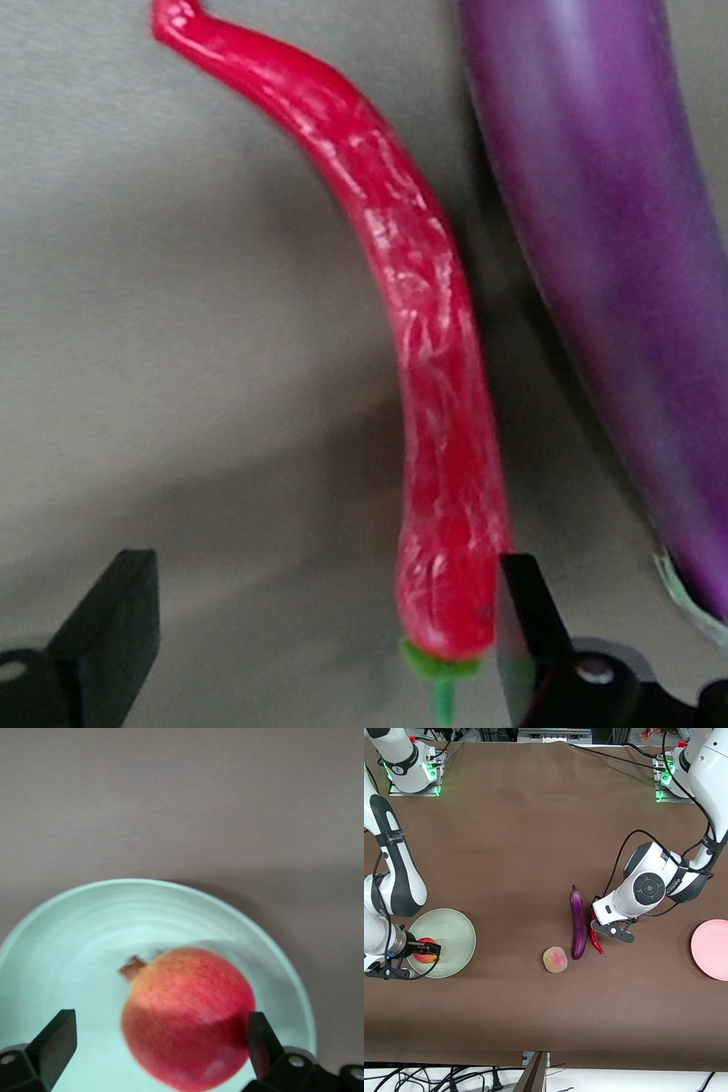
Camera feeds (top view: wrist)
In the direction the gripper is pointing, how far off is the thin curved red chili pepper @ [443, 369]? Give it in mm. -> Roughly 7 mm ahead of the tips.
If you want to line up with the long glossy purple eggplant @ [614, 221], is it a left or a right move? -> I'd say right.
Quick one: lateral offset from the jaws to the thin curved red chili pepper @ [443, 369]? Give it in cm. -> Roughly 2.5 cm right.
